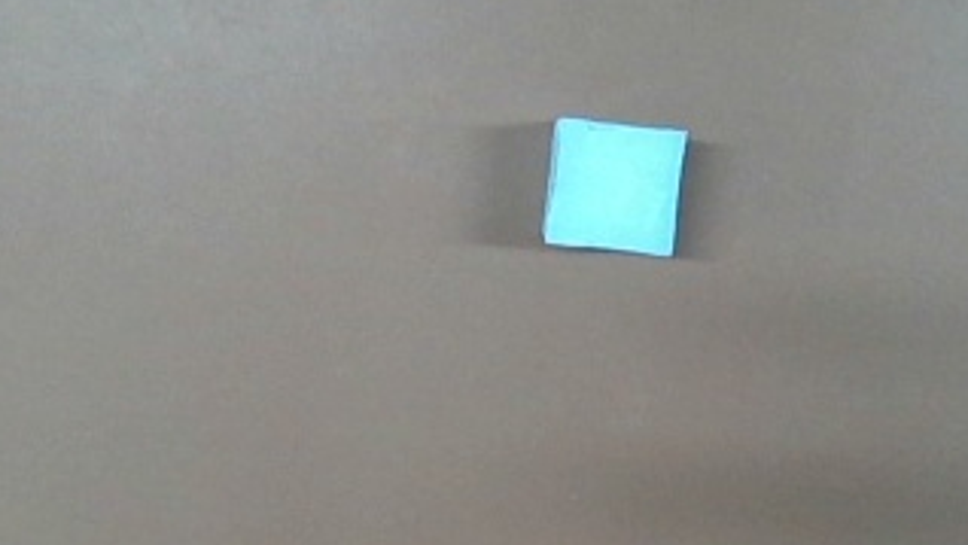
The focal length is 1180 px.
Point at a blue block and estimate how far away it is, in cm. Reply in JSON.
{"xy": [619, 172], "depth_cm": 56.0}
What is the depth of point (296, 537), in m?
0.665
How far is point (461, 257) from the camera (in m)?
0.633
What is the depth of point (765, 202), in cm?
62.3
